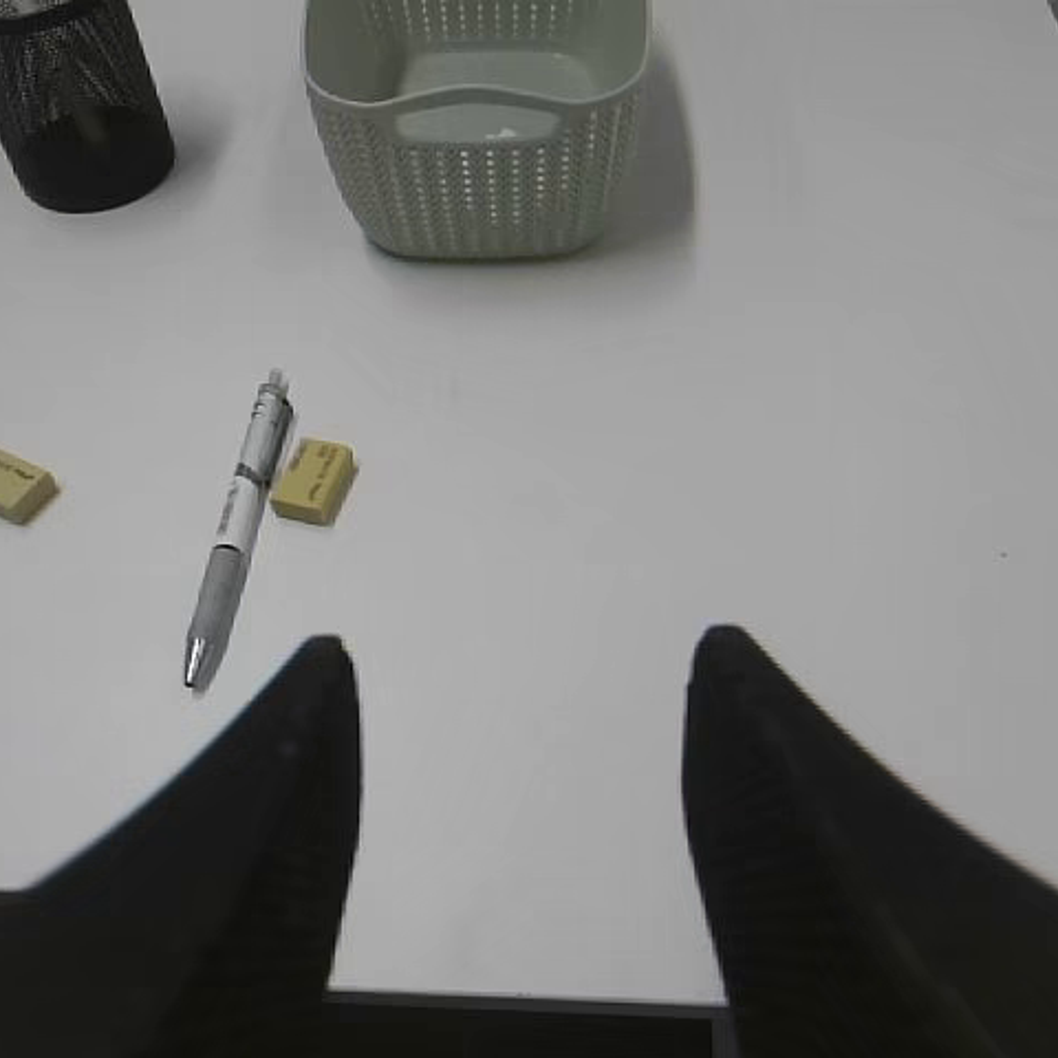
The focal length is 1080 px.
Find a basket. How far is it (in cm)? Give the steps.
Pixel: (424, 142)
Endpoints: (318, 128), (635, 128)
Size in the image = 635 − 318 = 317 px
Actual size ≈ 13.1 cm
Depth = focal length × actual size / size in the image = 1080 × 13.1 / 317 = 44.6 cm
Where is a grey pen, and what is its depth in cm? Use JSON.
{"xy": [272, 419], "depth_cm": 43.1}
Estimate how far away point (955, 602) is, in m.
0.383
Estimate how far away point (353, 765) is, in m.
0.115
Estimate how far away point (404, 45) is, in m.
0.589
